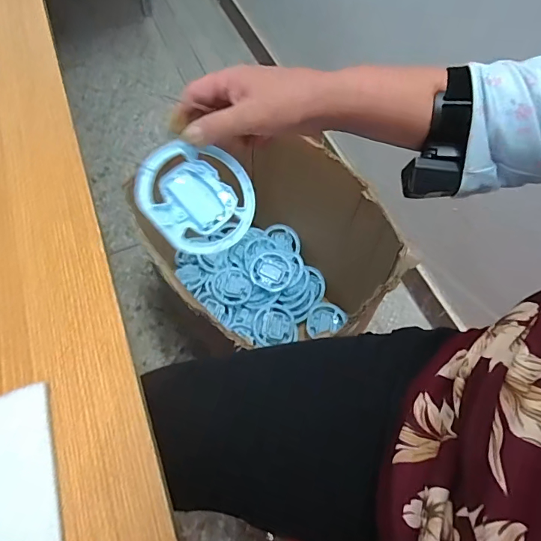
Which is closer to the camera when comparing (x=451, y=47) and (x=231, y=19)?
(x=451, y=47)

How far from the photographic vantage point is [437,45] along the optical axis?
0.884 meters

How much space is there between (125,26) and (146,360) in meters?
1.372

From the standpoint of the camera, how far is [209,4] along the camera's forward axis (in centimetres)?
177.3

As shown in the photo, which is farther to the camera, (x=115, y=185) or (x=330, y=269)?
(x=115, y=185)

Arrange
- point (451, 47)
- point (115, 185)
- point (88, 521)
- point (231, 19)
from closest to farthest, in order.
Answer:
1. point (88, 521)
2. point (451, 47)
3. point (115, 185)
4. point (231, 19)

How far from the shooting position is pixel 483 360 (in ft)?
0.948

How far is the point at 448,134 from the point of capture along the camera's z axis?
34.5cm

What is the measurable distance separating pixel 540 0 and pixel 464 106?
57.0 cm

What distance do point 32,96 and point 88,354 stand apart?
0.934ft

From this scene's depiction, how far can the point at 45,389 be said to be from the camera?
0.276 meters

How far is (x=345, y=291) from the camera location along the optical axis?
1.086 m

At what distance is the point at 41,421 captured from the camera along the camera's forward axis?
0.875 feet

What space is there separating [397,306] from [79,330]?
983 millimetres

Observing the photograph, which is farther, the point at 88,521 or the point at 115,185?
the point at 115,185

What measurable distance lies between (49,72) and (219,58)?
1373mm

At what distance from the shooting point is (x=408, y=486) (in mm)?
308

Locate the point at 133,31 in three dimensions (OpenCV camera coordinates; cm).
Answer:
(-54.2, -94.9, 166.6)

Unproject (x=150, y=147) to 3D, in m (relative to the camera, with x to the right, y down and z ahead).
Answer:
(-0.403, -0.413, 1.407)

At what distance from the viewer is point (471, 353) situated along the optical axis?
307mm

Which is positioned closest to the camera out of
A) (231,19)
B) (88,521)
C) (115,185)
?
(88,521)

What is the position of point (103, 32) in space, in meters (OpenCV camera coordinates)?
(-0.654, -0.929, 1.641)

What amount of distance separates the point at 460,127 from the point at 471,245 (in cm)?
49.1
